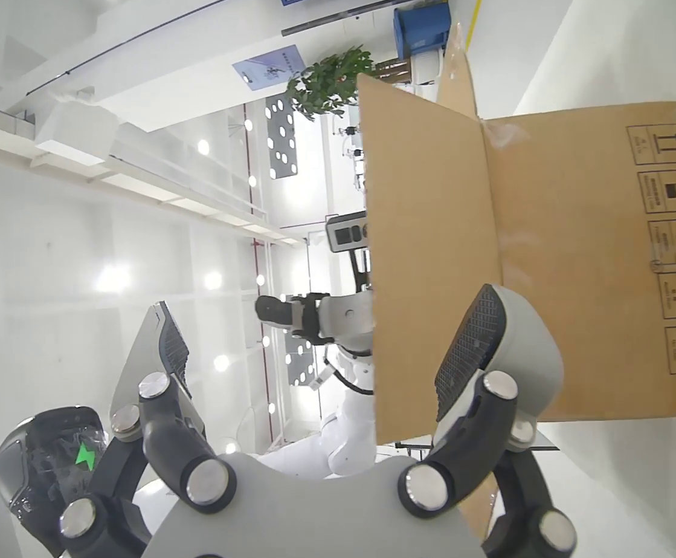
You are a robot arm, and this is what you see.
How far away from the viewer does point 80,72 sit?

355.8 cm

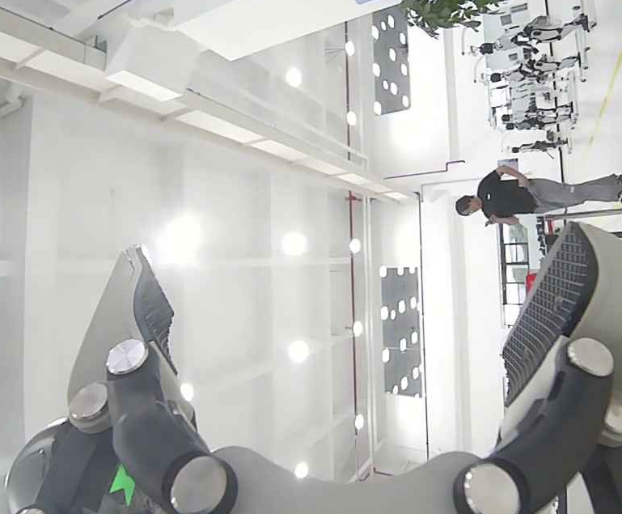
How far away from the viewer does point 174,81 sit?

483.8 cm

